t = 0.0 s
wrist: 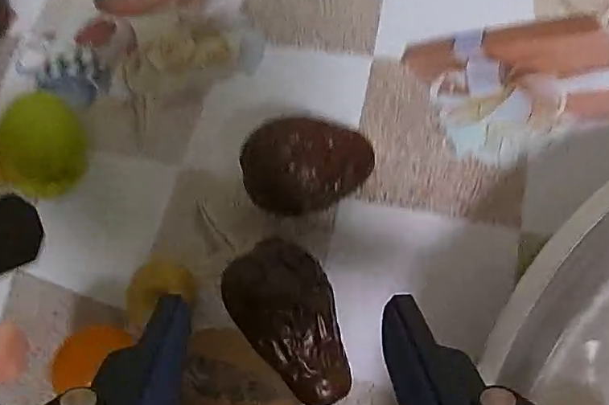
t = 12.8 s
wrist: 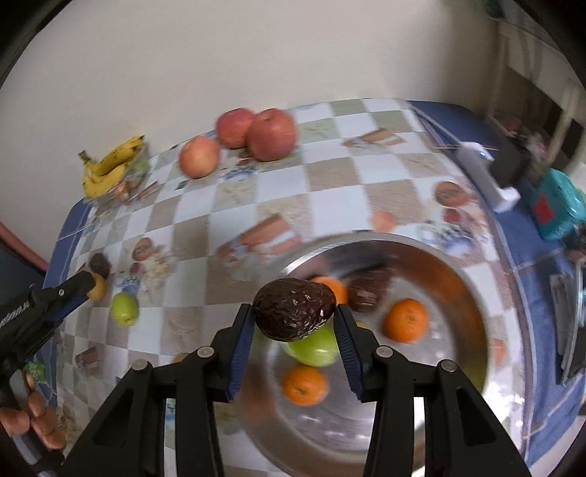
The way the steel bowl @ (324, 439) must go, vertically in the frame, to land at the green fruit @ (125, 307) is up.
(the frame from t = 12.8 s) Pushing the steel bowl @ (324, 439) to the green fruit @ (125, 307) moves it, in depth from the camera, farther
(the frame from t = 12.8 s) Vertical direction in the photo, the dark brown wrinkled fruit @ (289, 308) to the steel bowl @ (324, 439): down.
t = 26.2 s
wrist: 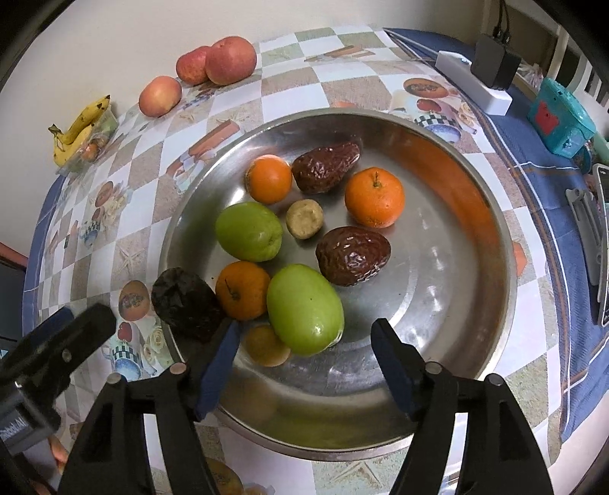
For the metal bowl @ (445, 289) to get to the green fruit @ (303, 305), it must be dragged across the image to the left.
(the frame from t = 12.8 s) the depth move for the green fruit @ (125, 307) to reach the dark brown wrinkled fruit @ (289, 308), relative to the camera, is closer
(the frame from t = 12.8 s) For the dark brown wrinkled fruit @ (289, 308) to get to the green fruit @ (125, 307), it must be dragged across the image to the left.
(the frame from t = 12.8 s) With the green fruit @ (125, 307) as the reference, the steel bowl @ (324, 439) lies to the right in the picture.
